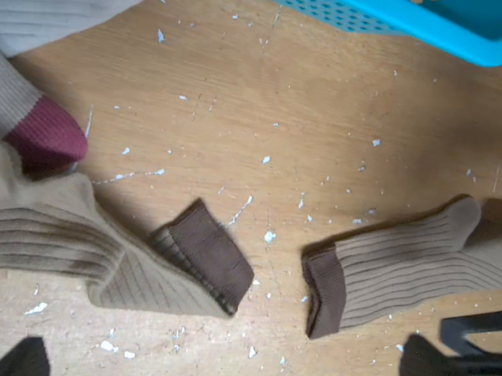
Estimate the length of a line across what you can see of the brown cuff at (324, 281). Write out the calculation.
Physical size ≈ 6.5 cm
Opposite edges: (322, 249), (328, 334)
Size in pixels = √((328 − 322)² + (334 − 249)²) = 85 px
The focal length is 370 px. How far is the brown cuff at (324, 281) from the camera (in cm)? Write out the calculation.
Distance from the camera = focal length × physical size / size in pixels = 370 × 6.5 / 85 = 28.3 cm
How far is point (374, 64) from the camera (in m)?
0.305
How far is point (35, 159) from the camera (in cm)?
19.3
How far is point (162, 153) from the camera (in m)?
0.240
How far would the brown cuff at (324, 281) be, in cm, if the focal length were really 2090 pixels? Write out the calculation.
Distance from the camera = focal length × physical size / size in pixels = 2090 × 6.5 / 85 = 159.8 cm
